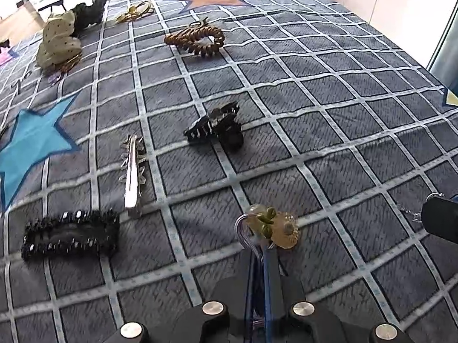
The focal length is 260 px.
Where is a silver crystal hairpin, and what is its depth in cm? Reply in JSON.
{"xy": [133, 170], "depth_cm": 14.8}
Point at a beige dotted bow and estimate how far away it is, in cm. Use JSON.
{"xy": [59, 42], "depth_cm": 21.6}
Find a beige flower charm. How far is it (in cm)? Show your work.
Position in the image: (273, 226)
Edge pixels: (246, 212), (299, 237)
Size in pixels = sqrt((299 - 246)**2 + (237 - 212)**2) = 59 px
True size ~ 3.1 cm
Depth = focal length * true size / size in pixels = 260 * 3.1 / 59 = 13.7 cm
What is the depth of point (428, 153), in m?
0.181
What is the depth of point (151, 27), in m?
0.270
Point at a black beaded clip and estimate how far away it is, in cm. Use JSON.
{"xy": [72, 235], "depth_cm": 12.3}
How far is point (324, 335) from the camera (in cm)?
6.6
